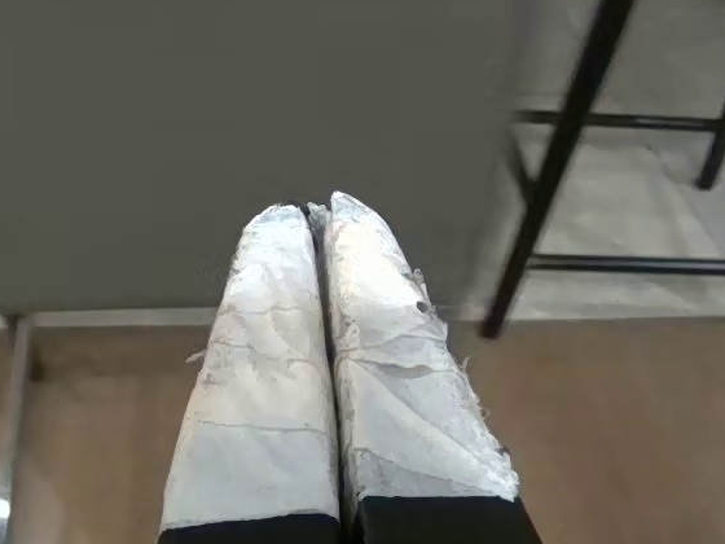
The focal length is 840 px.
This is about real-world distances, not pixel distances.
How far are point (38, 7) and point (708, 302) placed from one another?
1.127 m

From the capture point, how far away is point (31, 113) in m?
0.315

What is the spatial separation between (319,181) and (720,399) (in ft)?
2.949

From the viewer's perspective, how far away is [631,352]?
3.784 ft

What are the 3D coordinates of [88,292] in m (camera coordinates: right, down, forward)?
(-0.131, 0.009, 0.383)

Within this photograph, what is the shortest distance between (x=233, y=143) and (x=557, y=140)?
2.325ft

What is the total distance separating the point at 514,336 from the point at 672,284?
265 mm

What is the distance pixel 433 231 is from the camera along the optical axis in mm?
384

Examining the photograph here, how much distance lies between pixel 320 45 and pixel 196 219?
0.097 metres

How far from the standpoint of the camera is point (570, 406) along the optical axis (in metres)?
1.076

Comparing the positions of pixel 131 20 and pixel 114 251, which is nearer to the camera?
pixel 131 20

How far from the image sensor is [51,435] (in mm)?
956

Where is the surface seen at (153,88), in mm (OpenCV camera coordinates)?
(-82, -71, 315)

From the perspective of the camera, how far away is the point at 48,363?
3.399 ft

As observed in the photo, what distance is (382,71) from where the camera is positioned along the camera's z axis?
324 millimetres

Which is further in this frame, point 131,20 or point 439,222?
point 439,222

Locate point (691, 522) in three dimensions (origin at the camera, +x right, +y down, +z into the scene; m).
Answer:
(0.352, 0.273, 0.970)

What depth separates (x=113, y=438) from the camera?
964mm

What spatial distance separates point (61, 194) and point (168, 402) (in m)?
0.708

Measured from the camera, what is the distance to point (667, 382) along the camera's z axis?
112.0 centimetres
